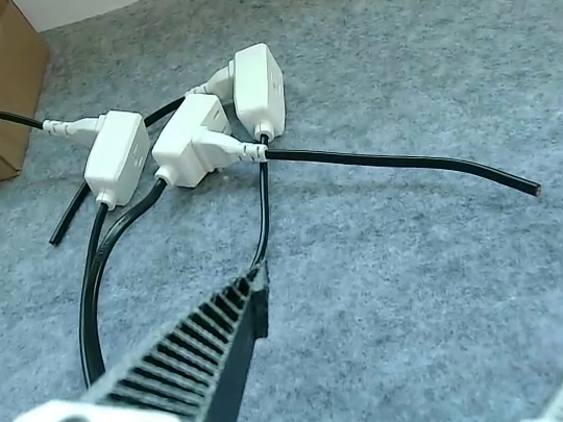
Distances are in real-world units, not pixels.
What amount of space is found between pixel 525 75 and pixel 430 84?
1.86 inches

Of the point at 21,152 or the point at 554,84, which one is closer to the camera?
the point at 554,84

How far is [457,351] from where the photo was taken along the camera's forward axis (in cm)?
17.4

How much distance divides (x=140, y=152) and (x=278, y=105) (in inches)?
3.25

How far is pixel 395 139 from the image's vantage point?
24.1cm

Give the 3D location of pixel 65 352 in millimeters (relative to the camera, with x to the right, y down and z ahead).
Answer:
(-99, 65, 219)

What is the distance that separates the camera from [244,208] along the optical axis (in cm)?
24.0

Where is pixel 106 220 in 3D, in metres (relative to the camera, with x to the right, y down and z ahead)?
(-0.096, 0.005, 0.260)

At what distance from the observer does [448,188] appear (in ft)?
0.709

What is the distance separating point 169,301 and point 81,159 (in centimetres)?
13.1

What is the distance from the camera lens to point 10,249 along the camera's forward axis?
26.8 cm

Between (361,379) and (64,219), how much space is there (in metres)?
0.184

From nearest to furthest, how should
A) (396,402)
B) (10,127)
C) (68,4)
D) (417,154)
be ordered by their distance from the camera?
(396,402), (417,154), (10,127), (68,4)

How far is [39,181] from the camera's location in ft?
0.975

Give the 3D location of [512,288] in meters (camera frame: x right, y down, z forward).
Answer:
(0.089, 0.030, 0.182)

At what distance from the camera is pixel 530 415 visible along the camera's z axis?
15.6cm

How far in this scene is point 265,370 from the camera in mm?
189

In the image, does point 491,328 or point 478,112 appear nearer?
point 491,328

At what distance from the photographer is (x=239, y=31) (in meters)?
0.338

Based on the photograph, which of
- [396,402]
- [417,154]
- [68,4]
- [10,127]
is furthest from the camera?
[68,4]

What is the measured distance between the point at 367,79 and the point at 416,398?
6.98 inches

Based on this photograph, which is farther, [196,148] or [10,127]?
[10,127]
